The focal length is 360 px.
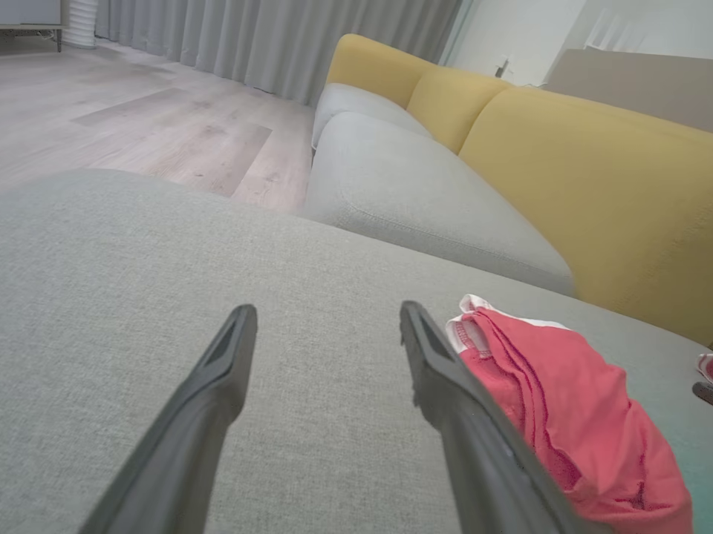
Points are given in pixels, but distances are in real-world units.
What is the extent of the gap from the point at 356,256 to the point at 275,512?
0.917 feet

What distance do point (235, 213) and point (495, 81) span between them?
1.745m

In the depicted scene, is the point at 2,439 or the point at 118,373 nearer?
the point at 2,439

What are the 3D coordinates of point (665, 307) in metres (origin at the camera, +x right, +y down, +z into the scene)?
(0.618, 0.081, 0.750)

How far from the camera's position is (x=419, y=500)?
197 millimetres

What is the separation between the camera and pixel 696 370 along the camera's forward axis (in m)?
0.478

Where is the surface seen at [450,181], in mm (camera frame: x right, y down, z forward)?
(245, -225, 987)

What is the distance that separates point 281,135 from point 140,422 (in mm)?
2328

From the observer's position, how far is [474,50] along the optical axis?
2743 millimetres

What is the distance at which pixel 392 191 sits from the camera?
747mm

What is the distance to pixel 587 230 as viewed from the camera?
87.6cm

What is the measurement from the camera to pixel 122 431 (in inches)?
6.71

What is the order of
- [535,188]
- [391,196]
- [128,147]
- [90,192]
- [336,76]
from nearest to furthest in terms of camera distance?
[90,192] → [391,196] → [535,188] → [128,147] → [336,76]

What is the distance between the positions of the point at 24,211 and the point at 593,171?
1081 millimetres

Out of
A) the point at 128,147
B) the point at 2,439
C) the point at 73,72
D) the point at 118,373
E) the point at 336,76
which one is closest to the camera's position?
the point at 2,439

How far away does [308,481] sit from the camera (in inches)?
7.28

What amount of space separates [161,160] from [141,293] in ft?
4.416

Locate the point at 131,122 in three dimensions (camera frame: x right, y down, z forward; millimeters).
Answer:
(-1040, -677, 1610)

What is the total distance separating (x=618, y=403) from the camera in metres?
0.276

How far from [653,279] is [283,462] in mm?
826

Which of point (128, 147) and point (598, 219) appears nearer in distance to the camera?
point (598, 219)

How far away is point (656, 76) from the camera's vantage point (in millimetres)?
1209

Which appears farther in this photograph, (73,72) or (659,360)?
(73,72)
